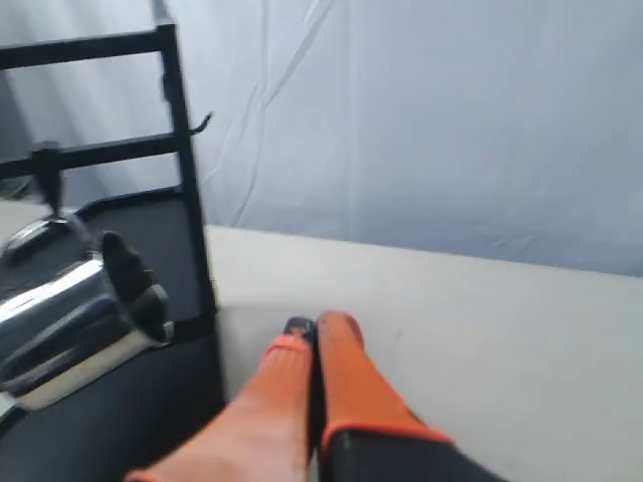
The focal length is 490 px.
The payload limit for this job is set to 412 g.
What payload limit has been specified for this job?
412 g
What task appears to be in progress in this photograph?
The task appears to involve handling a metal mug at a black rack.
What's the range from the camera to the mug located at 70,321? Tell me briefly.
About 26.8 cm from the camera.
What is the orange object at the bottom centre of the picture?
It is the pair of fingers of the gripper.
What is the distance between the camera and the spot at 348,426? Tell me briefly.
Its depth is about 7.2 cm.
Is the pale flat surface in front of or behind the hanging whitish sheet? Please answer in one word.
Front
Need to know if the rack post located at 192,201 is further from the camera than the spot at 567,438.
No.
